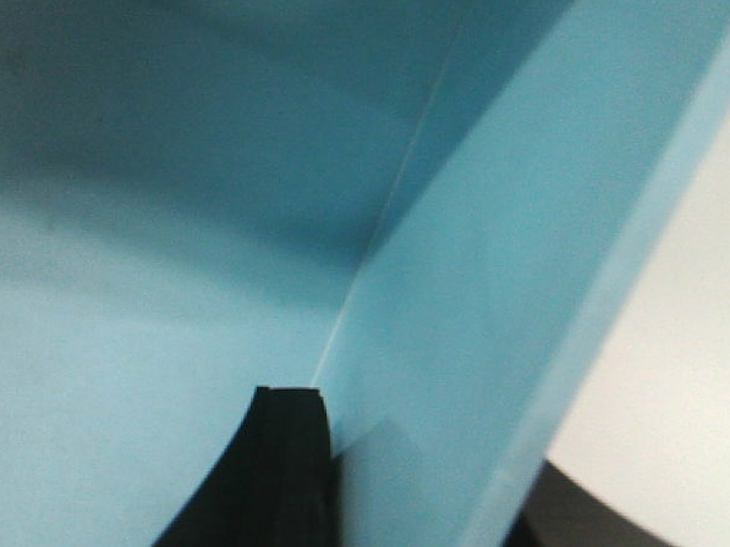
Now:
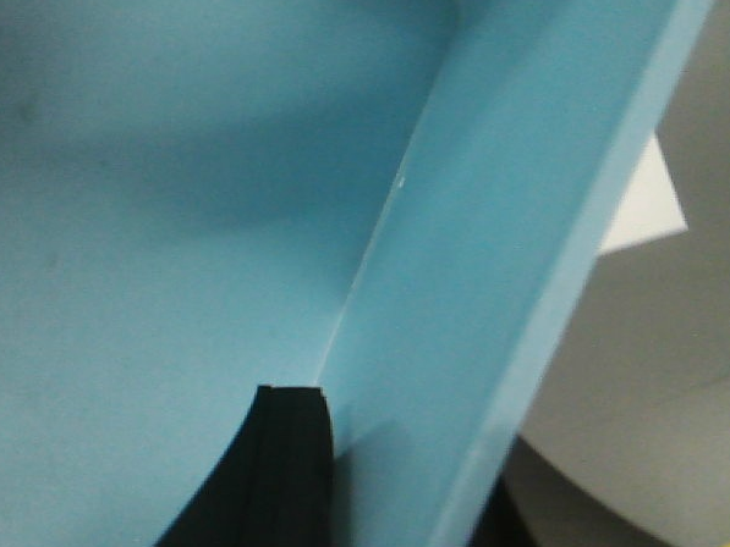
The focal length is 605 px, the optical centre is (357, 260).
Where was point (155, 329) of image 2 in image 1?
[198, 335]
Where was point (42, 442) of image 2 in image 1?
[87, 444]
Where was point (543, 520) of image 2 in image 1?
on the gripper
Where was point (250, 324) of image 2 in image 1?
[290, 331]
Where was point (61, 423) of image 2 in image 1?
[106, 425]
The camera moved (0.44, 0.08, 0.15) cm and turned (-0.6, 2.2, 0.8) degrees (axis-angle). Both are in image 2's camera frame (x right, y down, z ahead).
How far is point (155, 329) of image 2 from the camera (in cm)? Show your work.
Same point in image 1: (198, 335)
Lens distortion: small
With the camera's turn undone = (198, 335) rotated by (0.6, -2.2, -0.8) degrees = (174, 332)
Disparity in x = 174 − 155 = 19 px
Pixels from centre = 174 − 357 = -183 px
Depth = (focal length × move right − pixels from centre × move ahead) ÷ disparity = (605 × 0.44 − (-183) × 0.15) ÷ 19 = (266.2 − (-27.45)) ÷ 19 = 293.65 ÷ 19 = 15.5 cm
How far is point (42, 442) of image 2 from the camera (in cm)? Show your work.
Same point in image 1: (87, 444)
Lens distortion: small
With the camera's turn undone = (87, 444) rotated by (0.6, -2.2, -0.8) degrees = (62, 444)
Disparity in x = 62 − 42 = 20 px
Pixels from centre = 62 − 357 = -295 px
Depth = (focal length × move right − pixels from centre × move ahead) ÷ disparity = (605 × 0.44 − (-295) × 0.15) ÷ 20 = (266.2 − (-44.25)) ÷ 20 = 310.45 ÷ 20 = 15.5 cm
